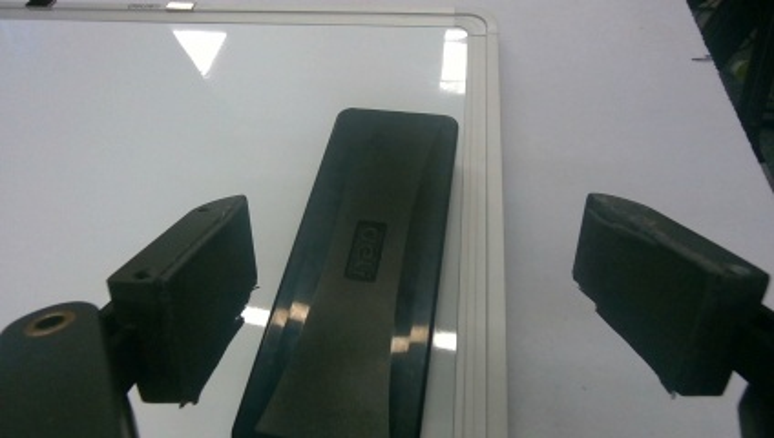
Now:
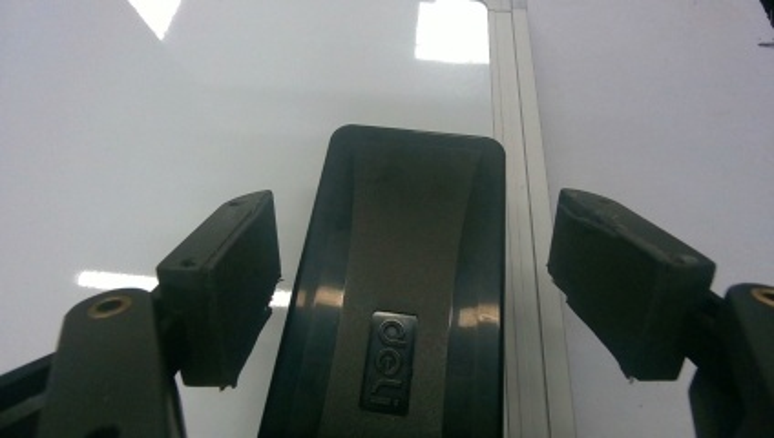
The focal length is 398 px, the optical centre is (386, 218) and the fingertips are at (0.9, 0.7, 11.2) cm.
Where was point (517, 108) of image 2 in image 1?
[484, 116]
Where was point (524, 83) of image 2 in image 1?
[491, 92]
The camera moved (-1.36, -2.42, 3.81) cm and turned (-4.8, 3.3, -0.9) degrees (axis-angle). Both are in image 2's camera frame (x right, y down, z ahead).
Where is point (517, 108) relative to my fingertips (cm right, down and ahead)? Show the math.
Same point in image 1: (484, 116)
Lens distortion: small
Without the rotation = (484, 116) rotated by (4.8, -3.3, 0.9) degrees = (464, 83)
Disparity in x = 464 - 517 = -53 px
Pixels from centre = 464 - 386 = 78 px
Depth = (focal length * move right - pixels from centre * move ahead) / disparity = (398 * (-1.36) - 78 * 3.81) / (-53) = (-541.28 - 297.18) / (-53) = -838.46 / (-53) = 15.8 cm
Right of the camera = (x - centre x) * depth / focal length = (517 - 386) * 15.8 / 398 = 5.2 cm
Down from the camera = (y - centre y) * depth / focal length = (108 - 218) * 15.8 / 398 = -4.4 cm
Offset = (right, down, depth) - fingertips = (5.2, -4.4, 15.8) - (0.9, 0.7, 11.2) = (4.3, -5.1, 4.6) cm
Between the fingers? no
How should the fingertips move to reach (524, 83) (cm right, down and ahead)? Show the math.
Same point in image 1: (491, 92)
Lens distortion: small
Without the rotation = (491, 92) rotated by (4.8, -3.3, 0.9) degrees = (472, 58)
Disparity in x = 472 - 524 = -52 px
Pixels from centre = 472 - 386 = 86 px
Depth = (focal length * move right - pixels from centre * move ahead) / disparity = (398 * (-1.36) - 86 * 3.81) / (-52) = (-541.28 - 327.66) / (-52) = -868.94 / (-52) = 16.7 cm
Right of the camera = (x - centre x) * depth / focal length = (524 - 386) * 16.7 / 398 = 5.8 cm
Down from the camera = (y - centre y) * depth / focal length = (83 - 218) * 16.7 / 398 = -5.7 cm
Offset = (right, down, depth) - fingertips = (5.8, -5.7, 16.7) - (0.9, 0.7, 11.2) = (4.9, -6.4, 5.5) cm
Between the fingers? no
